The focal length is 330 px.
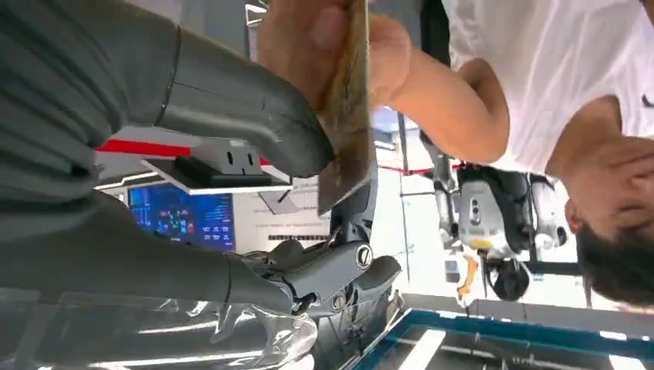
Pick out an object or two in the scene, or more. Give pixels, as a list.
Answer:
- card (347, 116)

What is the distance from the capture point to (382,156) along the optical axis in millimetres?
5375

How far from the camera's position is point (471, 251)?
5.621ft

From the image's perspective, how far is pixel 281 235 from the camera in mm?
5791

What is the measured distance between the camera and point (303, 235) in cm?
560.8

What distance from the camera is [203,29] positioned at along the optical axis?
120.5 centimetres
